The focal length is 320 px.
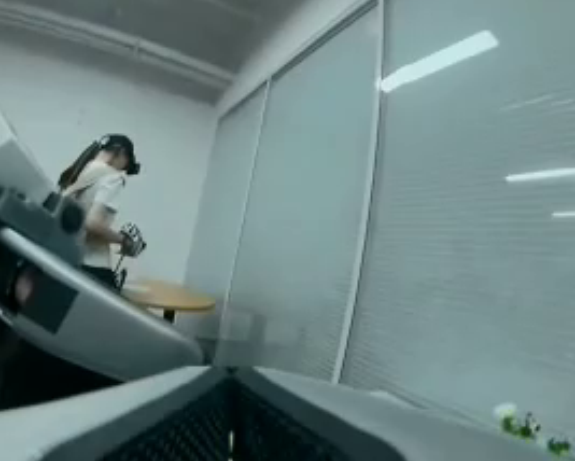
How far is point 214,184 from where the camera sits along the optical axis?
117.91 inches

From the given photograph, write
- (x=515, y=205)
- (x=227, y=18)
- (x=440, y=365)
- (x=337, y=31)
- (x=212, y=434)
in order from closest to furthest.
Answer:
(x=212, y=434) → (x=515, y=205) → (x=440, y=365) → (x=337, y=31) → (x=227, y=18)

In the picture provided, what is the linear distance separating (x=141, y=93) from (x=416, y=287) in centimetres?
313.1

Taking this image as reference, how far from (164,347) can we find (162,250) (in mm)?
3213

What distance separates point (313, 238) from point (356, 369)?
2.052 ft

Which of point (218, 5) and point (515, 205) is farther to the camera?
point (218, 5)

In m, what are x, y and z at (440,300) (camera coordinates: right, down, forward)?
(0.455, 0.208, 0.937)

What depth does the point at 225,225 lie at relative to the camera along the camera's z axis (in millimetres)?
2530

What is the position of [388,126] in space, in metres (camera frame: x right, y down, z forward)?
(0.407, -0.406, 1.240)

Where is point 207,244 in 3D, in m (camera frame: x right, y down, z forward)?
(-0.697, 0.129, 2.793)

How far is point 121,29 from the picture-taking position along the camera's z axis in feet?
8.821

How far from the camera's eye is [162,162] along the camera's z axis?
10.130 feet

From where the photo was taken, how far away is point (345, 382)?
3.817ft

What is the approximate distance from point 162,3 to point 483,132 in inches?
121.34

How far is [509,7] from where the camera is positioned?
826 millimetres

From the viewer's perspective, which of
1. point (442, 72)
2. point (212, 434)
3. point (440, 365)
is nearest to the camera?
point (212, 434)

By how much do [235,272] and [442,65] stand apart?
1694 millimetres

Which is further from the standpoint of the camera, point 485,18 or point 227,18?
point 227,18

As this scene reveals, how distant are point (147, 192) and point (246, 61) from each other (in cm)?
163.6

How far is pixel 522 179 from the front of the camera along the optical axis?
0.785m

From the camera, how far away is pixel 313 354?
4.435 feet

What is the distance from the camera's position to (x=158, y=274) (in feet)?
10.084

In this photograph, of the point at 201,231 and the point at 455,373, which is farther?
the point at 201,231
